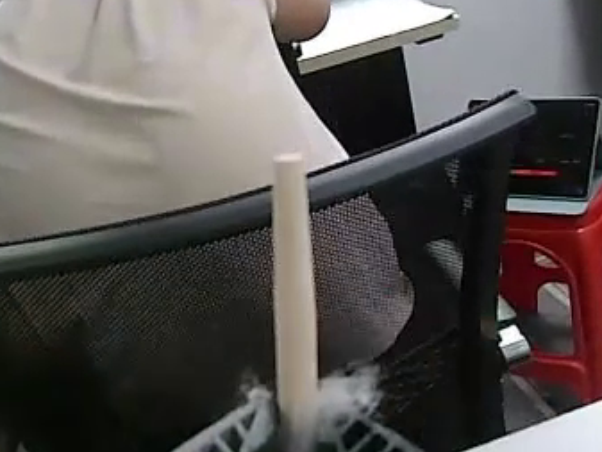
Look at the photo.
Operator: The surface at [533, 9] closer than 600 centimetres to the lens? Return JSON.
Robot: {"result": true}
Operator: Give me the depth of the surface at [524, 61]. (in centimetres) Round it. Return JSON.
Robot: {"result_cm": 241}
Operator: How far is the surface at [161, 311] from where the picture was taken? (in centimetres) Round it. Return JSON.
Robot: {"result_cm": 66}
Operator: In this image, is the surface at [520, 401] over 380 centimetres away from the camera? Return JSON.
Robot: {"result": false}
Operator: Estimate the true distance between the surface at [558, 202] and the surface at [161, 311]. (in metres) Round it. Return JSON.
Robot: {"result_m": 1.02}
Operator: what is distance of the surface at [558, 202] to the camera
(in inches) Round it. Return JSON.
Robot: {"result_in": 59}
